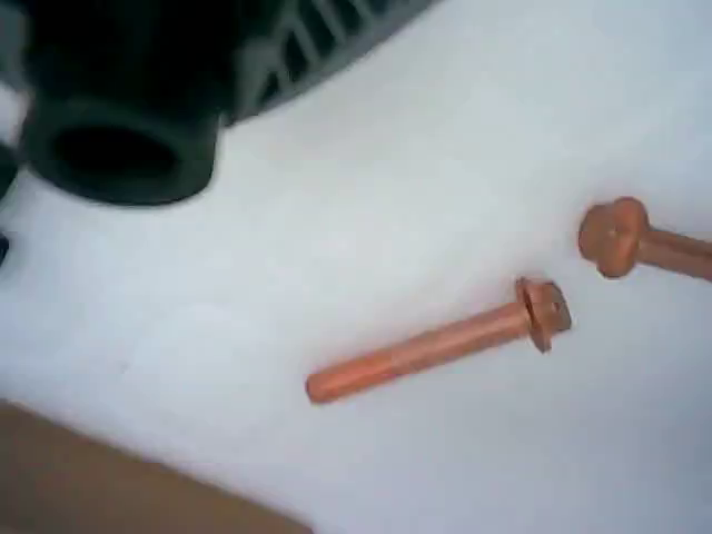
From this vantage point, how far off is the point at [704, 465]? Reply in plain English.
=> As far as I can tell, the point at [704, 465] is 8.0 in from the camera.
